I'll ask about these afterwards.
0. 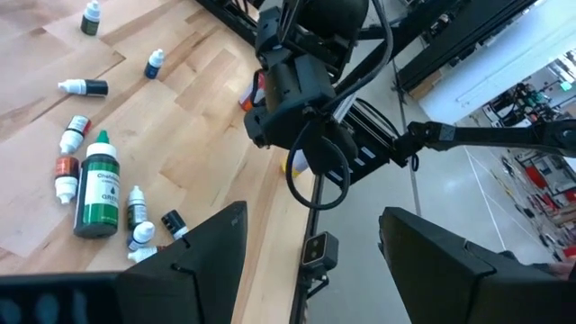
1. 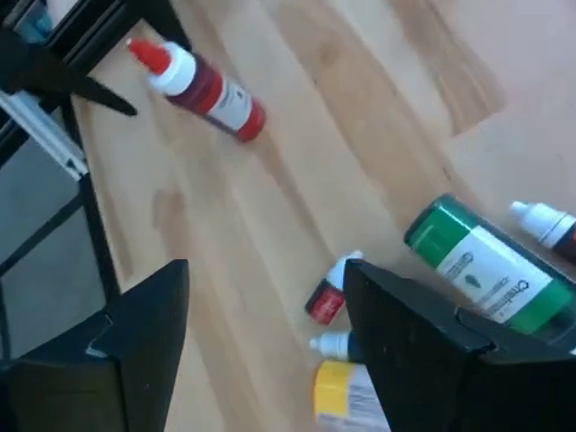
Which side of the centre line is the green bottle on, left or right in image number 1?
Right.

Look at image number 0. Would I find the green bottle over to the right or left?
Left.

